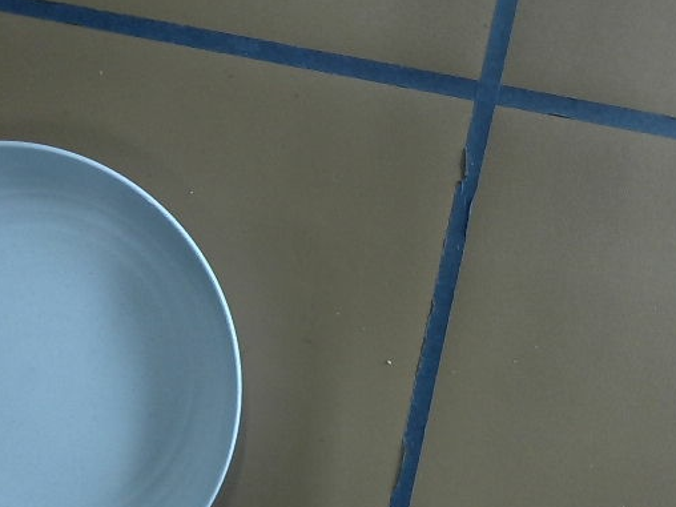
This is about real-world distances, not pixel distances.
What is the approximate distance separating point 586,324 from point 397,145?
0.128 m

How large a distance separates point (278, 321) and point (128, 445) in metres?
0.098

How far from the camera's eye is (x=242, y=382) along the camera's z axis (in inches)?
12.35

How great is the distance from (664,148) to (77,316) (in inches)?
11.86

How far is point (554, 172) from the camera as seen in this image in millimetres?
300

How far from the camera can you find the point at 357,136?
307mm

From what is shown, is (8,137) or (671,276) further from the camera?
(8,137)

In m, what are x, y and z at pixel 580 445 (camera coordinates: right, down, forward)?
(0.121, 0.096, 0.301)

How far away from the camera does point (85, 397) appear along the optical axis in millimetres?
314

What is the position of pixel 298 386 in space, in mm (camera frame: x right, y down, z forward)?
(-20, 68, 312)

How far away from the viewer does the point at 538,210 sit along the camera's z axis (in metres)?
0.301

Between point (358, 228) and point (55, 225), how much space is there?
0.150 metres

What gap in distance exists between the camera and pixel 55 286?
31.2cm

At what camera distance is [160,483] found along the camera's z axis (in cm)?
30.7

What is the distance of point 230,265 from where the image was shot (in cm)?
31.3

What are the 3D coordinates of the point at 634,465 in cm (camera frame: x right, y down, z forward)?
(14.7, 10.5, 30.0)

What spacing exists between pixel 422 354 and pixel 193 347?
11.4 cm

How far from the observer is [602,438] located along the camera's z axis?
0.301 meters

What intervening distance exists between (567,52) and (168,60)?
19.7cm
